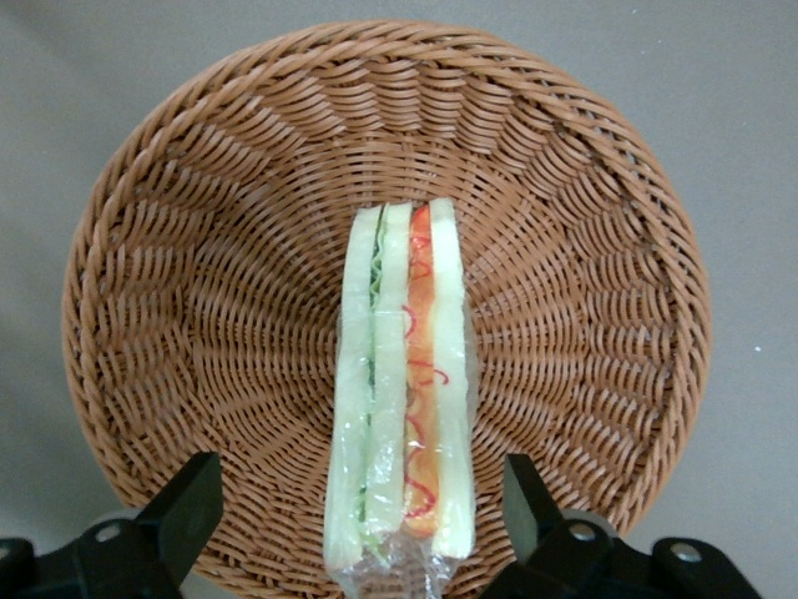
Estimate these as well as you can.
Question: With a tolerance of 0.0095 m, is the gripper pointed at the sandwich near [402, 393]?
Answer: No.

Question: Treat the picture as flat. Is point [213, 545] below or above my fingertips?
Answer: Point [213, 545] appears below the fingertips in the picture.

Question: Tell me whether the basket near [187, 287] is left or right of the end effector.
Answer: Left, I think.

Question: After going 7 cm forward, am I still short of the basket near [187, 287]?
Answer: Yes.

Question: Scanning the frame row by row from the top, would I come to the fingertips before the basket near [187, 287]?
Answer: No.

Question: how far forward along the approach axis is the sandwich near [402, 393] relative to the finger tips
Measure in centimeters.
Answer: About 1.7 cm.

